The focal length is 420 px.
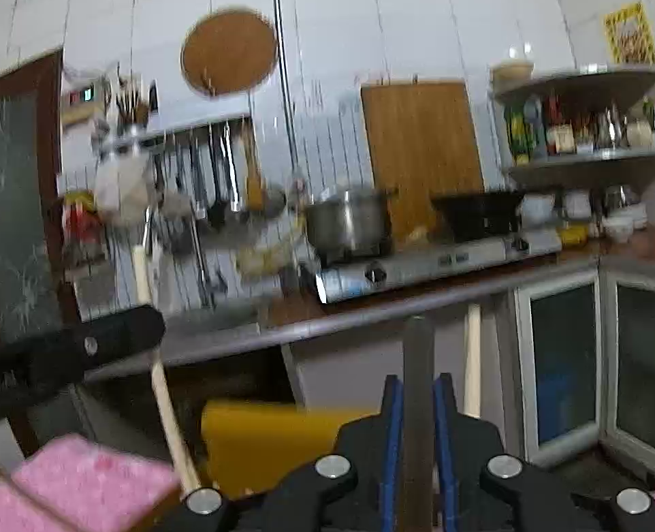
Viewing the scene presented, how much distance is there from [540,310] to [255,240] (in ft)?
3.133

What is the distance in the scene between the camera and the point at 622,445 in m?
0.982

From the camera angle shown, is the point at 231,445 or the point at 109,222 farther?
the point at 109,222

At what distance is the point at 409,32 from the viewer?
1.480 meters

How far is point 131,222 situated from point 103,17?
893 millimetres

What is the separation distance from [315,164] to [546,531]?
148.7 centimetres

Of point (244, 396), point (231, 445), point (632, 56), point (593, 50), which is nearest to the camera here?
point (231, 445)

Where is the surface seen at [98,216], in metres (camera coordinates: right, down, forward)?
(-0.824, -0.172, 1.326)

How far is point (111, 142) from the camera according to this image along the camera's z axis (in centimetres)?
128.5

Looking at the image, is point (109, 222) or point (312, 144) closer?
point (109, 222)

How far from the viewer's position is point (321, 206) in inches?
44.67

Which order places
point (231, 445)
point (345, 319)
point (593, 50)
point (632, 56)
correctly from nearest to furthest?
point (231, 445)
point (345, 319)
point (632, 56)
point (593, 50)

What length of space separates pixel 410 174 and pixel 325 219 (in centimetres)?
51.9

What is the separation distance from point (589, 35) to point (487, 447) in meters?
2.061

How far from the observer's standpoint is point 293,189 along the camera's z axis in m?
1.432

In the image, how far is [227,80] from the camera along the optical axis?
4.570ft

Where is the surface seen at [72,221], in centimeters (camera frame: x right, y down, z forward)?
(-96.6, -16.5, 135.5)

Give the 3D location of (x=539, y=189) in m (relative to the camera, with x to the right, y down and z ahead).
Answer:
(0.800, -0.304, 1.441)

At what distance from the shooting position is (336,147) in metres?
1.485

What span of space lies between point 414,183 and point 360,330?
0.713m

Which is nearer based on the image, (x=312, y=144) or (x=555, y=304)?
(x=555, y=304)

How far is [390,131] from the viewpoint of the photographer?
1.485m

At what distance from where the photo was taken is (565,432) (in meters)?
1.090
